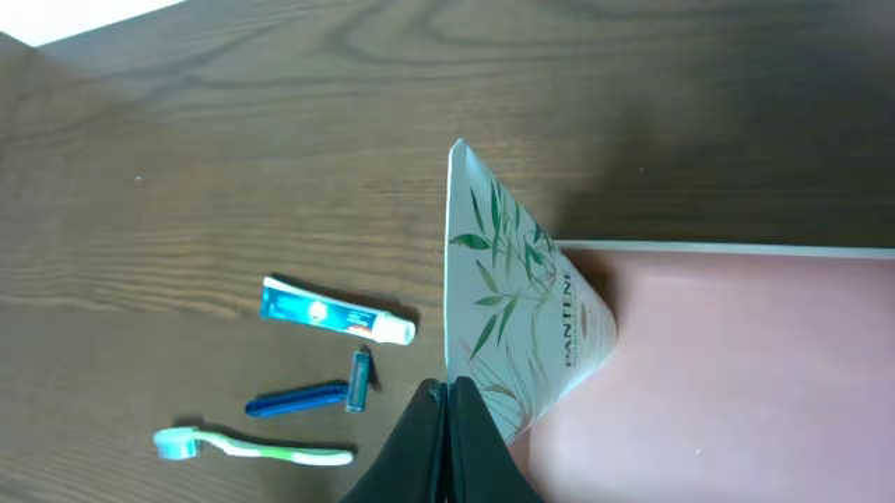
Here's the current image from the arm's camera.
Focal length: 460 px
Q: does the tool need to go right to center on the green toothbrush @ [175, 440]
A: Nope
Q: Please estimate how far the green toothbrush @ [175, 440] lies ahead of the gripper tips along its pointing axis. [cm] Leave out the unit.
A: 20.2
